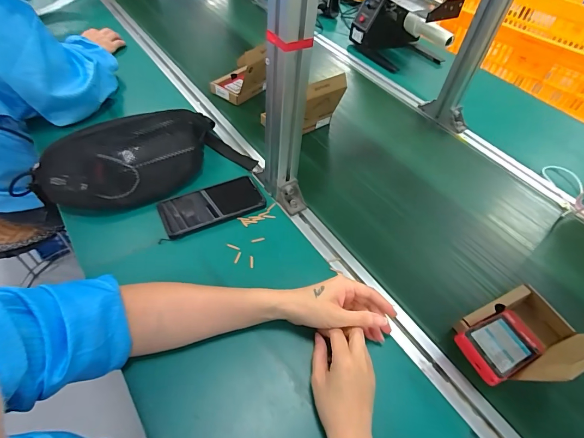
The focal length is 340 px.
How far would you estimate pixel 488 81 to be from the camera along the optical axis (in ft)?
3.26

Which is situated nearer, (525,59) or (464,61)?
(464,61)

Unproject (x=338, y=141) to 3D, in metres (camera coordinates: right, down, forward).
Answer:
(0.096, -0.162, 0.718)

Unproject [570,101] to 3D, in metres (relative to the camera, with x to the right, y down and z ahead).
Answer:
(0.864, -0.364, 1.060)

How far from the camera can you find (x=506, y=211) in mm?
636

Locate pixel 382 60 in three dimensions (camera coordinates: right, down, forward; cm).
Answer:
(25.7, -45.2, 97.5)

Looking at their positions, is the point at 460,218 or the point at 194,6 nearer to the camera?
the point at 460,218

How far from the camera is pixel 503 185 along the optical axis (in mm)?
677

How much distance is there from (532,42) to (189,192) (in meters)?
1.20

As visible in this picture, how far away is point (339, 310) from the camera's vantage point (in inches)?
15.94

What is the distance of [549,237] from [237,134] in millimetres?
616

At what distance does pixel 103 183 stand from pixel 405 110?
67.0cm

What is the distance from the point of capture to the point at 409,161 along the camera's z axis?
0.73 metres

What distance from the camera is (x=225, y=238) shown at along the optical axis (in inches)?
20.73

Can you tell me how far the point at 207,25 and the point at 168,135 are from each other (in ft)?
2.44

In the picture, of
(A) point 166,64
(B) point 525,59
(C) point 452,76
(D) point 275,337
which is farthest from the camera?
(B) point 525,59

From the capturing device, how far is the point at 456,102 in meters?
0.74

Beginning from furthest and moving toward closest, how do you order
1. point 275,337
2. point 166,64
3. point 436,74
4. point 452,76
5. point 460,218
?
point 436,74
point 166,64
point 452,76
point 460,218
point 275,337

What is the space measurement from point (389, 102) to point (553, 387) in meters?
0.66

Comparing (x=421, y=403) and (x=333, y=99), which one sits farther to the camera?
(x=333, y=99)

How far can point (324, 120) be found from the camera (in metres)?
0.74

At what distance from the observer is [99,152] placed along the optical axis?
523mm

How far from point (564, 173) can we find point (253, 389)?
74.8 centimetres
